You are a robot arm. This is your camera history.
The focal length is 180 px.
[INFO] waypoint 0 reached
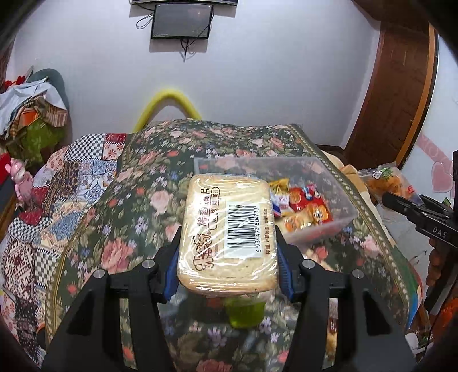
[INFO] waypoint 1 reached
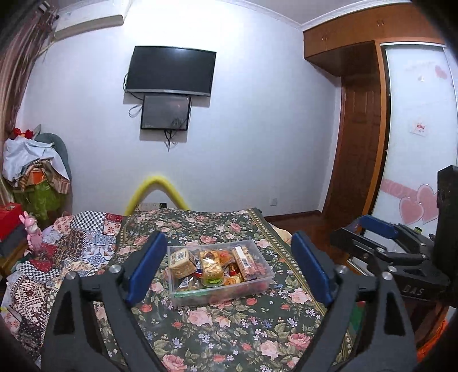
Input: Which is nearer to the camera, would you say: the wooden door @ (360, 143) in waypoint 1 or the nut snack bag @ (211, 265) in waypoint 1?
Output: nut snack bag
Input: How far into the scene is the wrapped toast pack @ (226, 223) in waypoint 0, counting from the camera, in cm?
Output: 9.7
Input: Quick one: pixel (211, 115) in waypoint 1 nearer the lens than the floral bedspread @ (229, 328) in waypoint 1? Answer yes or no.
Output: no
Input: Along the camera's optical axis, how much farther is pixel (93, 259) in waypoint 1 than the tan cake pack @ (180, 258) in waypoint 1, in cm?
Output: 23.4
